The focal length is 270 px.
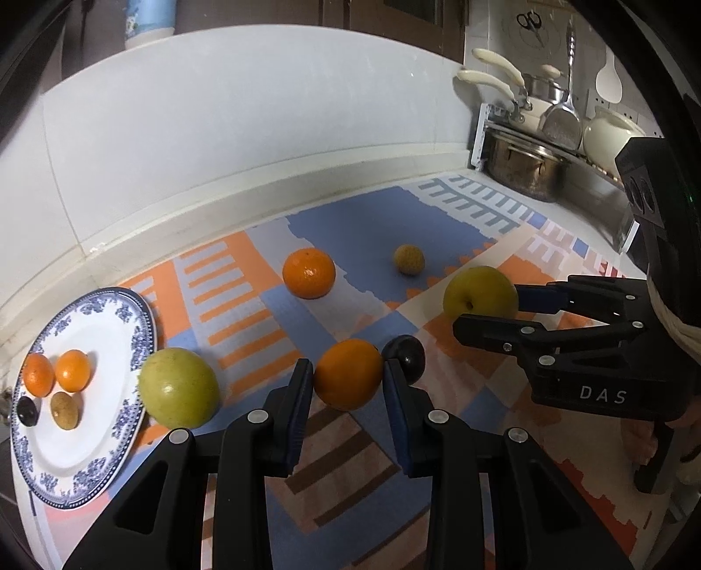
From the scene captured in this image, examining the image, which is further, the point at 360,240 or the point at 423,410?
the point at 360,240

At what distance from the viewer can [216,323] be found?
0.189 metres

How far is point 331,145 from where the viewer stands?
327 millimetres

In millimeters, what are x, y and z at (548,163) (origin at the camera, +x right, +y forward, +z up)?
(399, 370, 265)

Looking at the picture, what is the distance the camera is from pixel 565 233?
32.2 cm

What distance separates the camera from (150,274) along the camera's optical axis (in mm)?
225

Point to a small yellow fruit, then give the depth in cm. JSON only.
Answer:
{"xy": [408, 260], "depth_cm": 22.1}

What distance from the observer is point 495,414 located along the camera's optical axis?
0.454 ft

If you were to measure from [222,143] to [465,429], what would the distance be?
321mm

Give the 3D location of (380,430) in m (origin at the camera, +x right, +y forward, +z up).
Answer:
(0.019, 0.136, -0.074)

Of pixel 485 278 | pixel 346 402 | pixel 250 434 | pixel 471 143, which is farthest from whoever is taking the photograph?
pixel 471 143

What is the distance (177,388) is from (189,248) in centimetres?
20.1

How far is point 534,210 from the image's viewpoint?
36.2cm

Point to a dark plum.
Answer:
(405, 356)

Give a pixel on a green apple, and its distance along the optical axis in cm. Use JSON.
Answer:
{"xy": [178, 388], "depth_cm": 11.2}

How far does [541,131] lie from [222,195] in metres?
0.572

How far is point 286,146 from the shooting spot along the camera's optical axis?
29.1 centimetres

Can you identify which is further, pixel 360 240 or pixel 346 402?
pixel 360 240

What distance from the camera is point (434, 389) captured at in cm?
15.4

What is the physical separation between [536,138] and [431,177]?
10.29 inches

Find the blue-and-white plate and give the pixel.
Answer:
(127, 443)
